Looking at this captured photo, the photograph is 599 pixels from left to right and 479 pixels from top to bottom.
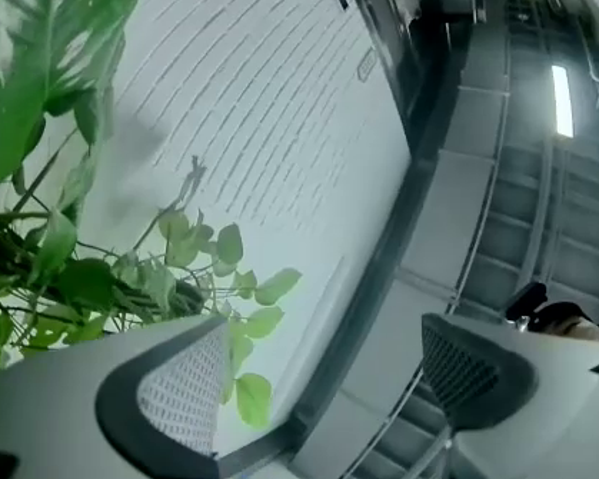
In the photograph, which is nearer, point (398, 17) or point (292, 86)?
point (292, 86)

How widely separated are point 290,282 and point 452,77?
11.295ft

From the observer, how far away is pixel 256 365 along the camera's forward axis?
4.990 feet

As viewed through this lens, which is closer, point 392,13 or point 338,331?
point 392,13

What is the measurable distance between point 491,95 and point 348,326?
3146 millimetres

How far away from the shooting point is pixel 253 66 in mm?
696

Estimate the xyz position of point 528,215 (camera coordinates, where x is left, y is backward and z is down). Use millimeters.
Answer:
(-2251, -1444, -167)

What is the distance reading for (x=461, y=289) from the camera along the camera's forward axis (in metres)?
1.512

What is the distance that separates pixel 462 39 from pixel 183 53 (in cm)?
385.3

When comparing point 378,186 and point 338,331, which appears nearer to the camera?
point 378,186

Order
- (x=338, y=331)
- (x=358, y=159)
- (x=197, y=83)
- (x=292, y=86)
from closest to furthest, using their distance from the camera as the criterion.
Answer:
(x=197, y=83), (x=292, y=86), (x=358, y=159), (x=338, y=331)

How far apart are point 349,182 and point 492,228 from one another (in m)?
1.606

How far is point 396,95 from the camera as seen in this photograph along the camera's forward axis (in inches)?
57.76

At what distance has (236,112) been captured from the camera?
0.748 m

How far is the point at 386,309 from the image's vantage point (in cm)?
186.5

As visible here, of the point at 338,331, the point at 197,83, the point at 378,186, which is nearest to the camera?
the point at 197,83

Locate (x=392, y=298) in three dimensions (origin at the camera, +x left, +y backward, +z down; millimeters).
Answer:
(-836, -1857, 557)

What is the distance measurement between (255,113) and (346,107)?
0.654 m

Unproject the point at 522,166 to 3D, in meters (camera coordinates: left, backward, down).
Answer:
(-2.354, -1.494, -0.711)

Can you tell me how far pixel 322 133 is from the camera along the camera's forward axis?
1.104m

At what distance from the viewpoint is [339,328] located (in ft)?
8.006

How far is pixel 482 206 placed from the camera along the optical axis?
1.506 metres

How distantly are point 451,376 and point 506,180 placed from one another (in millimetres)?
2680
